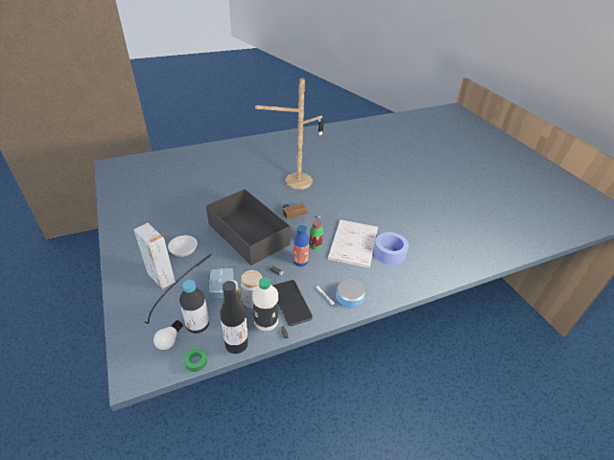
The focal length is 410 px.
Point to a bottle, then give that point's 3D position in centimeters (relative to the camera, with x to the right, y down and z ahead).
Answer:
(300, 246), at (-1.9, 5.1, 123.5)

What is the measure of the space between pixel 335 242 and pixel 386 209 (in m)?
0.290

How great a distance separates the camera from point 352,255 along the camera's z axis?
52.24 inches

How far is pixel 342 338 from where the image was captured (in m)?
1.959

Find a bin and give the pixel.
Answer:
(248, 226)

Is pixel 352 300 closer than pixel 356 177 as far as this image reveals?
Yes

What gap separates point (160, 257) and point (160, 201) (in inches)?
17.57

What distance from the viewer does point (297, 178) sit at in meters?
1.628

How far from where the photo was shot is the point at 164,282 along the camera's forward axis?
46.94 inches

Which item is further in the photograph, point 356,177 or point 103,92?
point 103,92

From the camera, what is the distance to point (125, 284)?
1210mm

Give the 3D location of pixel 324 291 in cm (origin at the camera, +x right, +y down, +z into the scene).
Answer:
(5.3, 18.5, 121.8)

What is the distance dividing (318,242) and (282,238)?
12.1 centimetres

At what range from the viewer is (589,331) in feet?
6.729

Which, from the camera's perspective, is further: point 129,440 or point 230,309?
point 129,440

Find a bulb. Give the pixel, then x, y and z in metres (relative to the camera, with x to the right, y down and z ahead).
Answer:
(167,335), at (-0.351, 0.267, 1.025)

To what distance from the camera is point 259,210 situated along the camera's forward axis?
56.50 inches

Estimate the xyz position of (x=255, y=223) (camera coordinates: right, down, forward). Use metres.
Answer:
(-0.181, -0.022, 1.438)

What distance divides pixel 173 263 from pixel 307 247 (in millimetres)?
427

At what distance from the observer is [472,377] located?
183.4 centimetres
